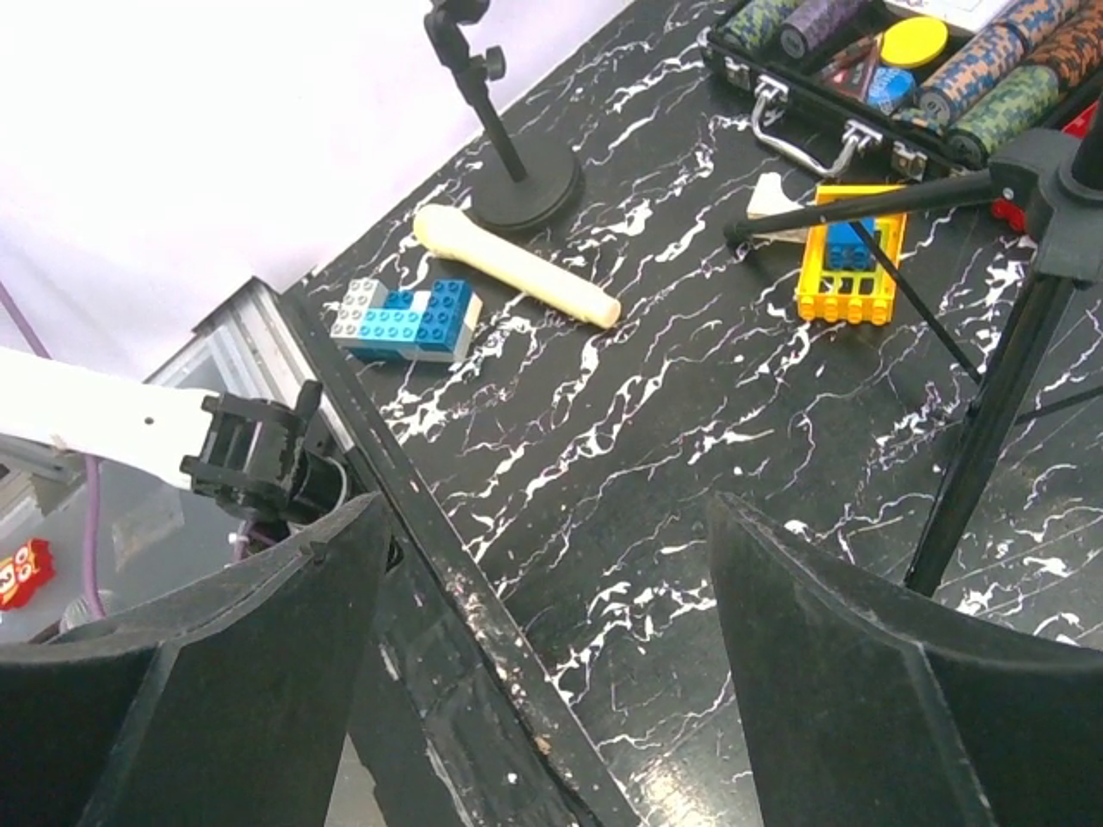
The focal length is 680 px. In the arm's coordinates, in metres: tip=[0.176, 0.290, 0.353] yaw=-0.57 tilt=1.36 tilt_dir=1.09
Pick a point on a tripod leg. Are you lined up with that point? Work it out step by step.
Tripod leg: pixel (1046, 293)
Where the gripper would land if it went straight down: (742, 678)
Gap right in the picture ≈ 0.151 m
Gap up in the picture ≈ 0.104 m
Picture right, in the arm's axes = (cos(yaw), sin(yaw)) = (cos(-0.57), sin(-0.57)) = (0.842, -0.540)
Picture up, in the arm's axes = (-sin(yaw), cos(yaw)) = (0.540, 0.842)
Move = gap right · picture right + gap up · picture up = 0.151 · (0.842, -0.540) + 0.104 · (0.540, 0.842) = (0.183, 0.006) m
New position = tip + move = (0.176, 0.290) + (0.183, 0.006) = (0.359, 0.296) m
Distance to move = √(0.183² + 0.006²) = 0.183 m
Lined up (within 0.02 m)? 0.183 ≥ 0.02, so no
